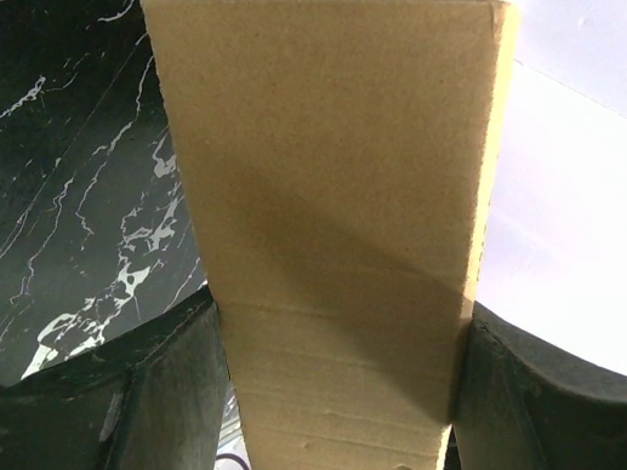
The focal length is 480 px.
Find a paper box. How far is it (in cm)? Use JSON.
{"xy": [334, 76], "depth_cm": 7.9}
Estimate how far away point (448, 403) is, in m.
0.118
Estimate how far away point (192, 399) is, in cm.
10.2
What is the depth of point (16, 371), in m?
0.256
